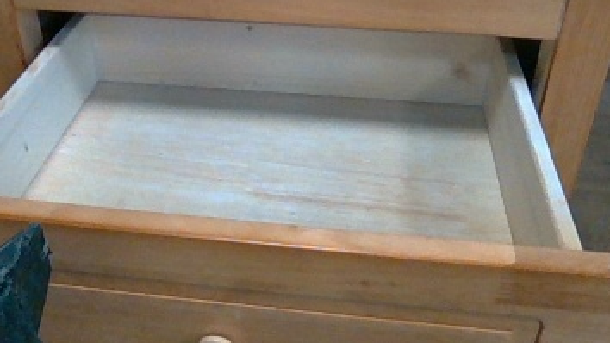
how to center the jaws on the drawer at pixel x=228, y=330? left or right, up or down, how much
For a straight-on approach to the drawer at pixel x=228, y=330, shift the end effector 1.0 inches to the left and 7.7 inches down.
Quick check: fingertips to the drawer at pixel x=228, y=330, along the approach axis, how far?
Only counting the approach direction, the drawer at pixel x=228, y=330 is forward of the fingertip plane by 5.9 inches.
